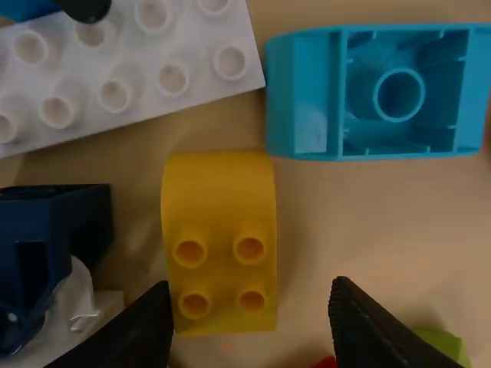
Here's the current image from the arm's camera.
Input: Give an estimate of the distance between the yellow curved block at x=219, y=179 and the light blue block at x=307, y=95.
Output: 3.3 centimeters
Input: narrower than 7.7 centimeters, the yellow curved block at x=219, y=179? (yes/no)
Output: yes
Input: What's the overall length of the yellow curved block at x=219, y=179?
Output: 5.6 centimeters
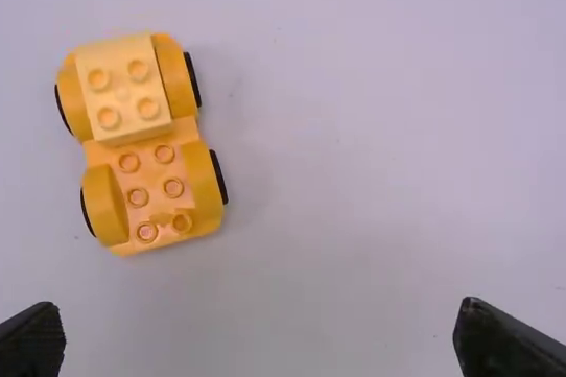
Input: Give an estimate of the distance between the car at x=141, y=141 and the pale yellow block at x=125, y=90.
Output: 2.6 centimeters
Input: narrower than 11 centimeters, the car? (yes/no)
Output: yes
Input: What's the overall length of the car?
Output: 9.1 centimeters
